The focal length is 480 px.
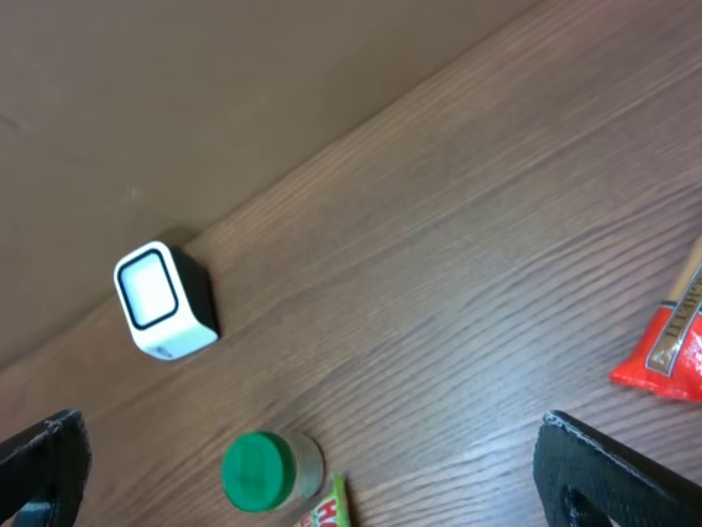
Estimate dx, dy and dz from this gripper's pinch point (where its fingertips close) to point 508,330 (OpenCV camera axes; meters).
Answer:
(0.151, 0.026, 0.352)

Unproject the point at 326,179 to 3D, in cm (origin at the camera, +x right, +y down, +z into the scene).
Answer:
(-3.1, -10.3, 58.0)

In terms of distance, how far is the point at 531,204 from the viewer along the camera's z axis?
474 millimetres

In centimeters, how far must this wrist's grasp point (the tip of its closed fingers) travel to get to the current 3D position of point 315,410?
41.8

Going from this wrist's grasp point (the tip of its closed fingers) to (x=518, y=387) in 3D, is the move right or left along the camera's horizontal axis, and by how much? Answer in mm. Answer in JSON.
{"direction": "right", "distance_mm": 154}

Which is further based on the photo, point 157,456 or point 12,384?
point 12,384

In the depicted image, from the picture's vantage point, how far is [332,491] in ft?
1.45

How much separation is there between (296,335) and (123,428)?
0.891ft

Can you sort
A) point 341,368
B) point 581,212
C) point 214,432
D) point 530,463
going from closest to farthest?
point 530,463 → point 581,212 → point 341,368 → point 214,432

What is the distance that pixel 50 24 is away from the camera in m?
0.36

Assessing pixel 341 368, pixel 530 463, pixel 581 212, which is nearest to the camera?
pixel 530 463

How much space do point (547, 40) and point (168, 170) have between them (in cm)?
43.8

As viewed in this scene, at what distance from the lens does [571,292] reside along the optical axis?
0.44 metres

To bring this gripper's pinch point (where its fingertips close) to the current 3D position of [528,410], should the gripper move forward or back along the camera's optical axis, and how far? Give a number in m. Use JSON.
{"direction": "forward", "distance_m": 0.325}

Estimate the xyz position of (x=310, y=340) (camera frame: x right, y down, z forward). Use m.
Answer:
(-0.045, 0.084, 0.521)

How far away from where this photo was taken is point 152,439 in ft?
1.85

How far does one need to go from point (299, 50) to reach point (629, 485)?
47.6 centimetres

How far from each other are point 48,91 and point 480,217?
1.393 feet

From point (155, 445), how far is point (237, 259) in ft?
0.81

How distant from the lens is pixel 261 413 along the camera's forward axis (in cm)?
51.8

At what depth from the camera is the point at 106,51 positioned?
0.39 metres

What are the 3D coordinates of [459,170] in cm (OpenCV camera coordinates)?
(11.4, -9.8, 51.4)

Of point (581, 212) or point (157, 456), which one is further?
point (157, 456)

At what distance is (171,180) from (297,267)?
0.593ft

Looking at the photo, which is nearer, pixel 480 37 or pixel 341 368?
pixel 341 368

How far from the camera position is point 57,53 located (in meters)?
0.38

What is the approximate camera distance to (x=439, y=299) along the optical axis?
480 millimetres
